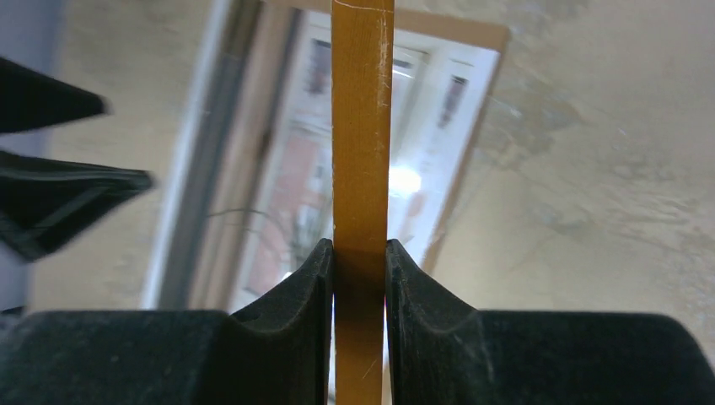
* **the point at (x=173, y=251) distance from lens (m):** 0.425
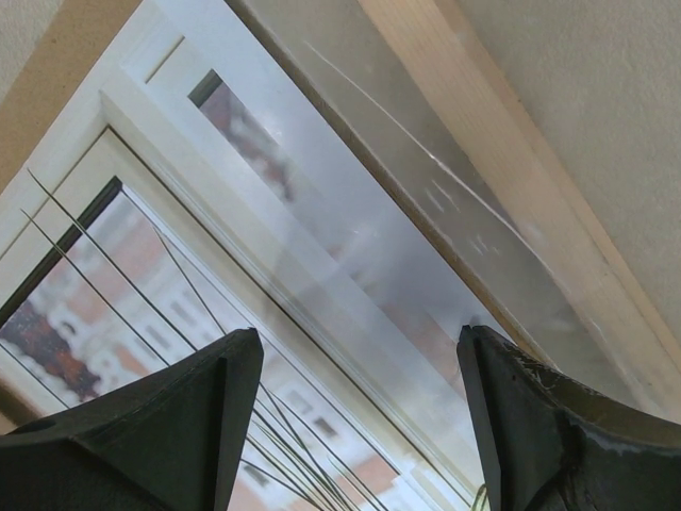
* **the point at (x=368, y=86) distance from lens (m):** 0.133
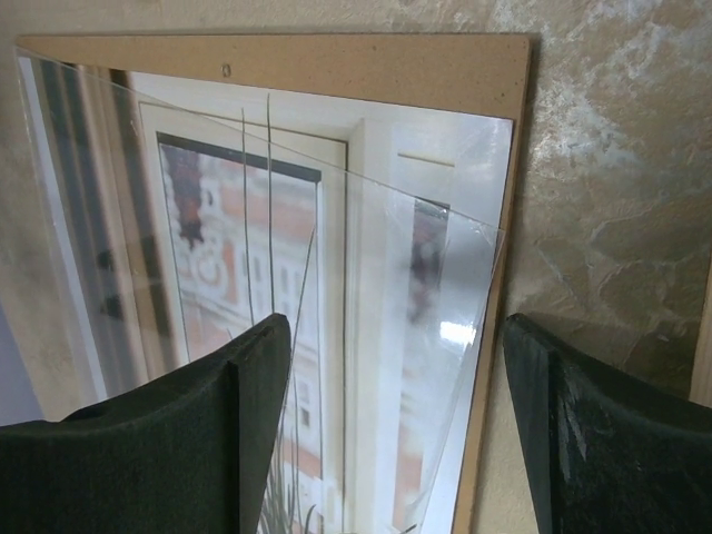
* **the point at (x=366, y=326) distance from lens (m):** 0.182
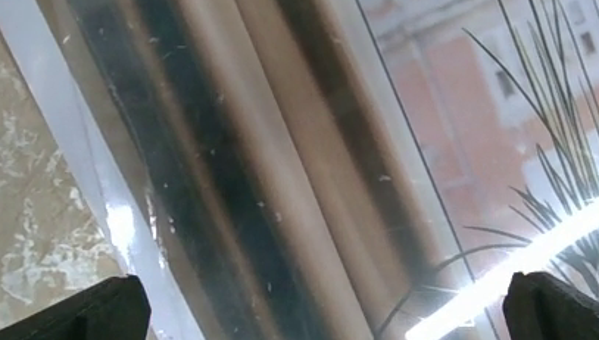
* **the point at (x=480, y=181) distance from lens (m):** 0.269
